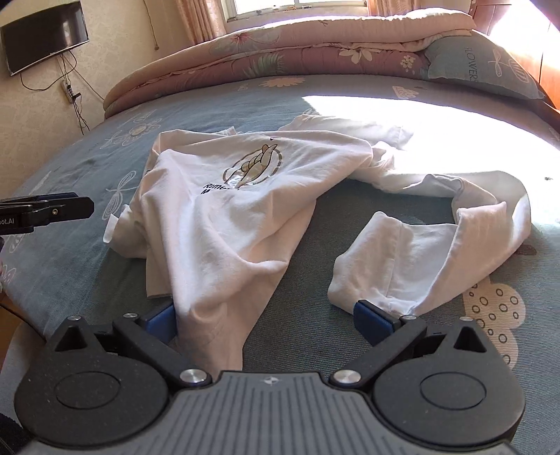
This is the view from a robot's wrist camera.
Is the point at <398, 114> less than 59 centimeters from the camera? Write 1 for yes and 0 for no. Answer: 1
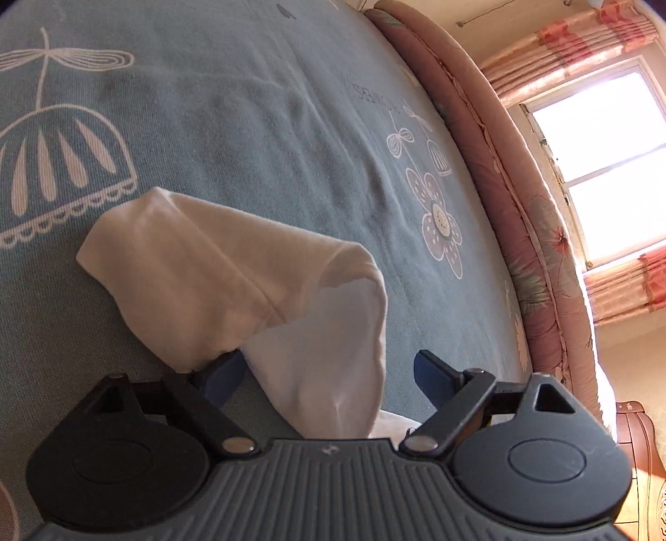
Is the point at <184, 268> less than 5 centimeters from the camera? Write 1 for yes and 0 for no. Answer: 0
